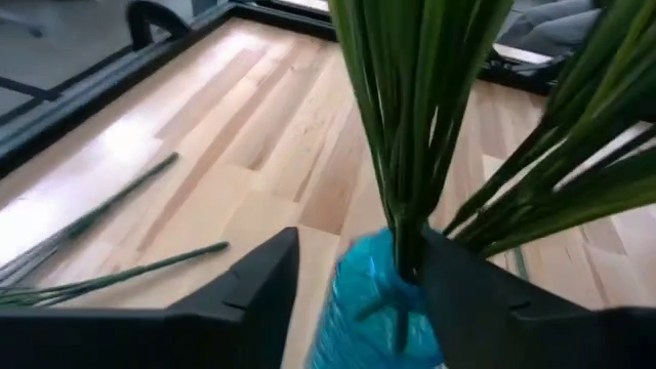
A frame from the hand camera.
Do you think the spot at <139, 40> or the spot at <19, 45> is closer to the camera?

the spot at <139, 40>

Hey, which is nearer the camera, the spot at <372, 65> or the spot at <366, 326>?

the spot at <372, 65>

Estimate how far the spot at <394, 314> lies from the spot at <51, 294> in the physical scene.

216 millimetres

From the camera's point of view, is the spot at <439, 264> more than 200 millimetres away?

no

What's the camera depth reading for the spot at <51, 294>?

203 millimetres

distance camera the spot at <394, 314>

113 millimetres

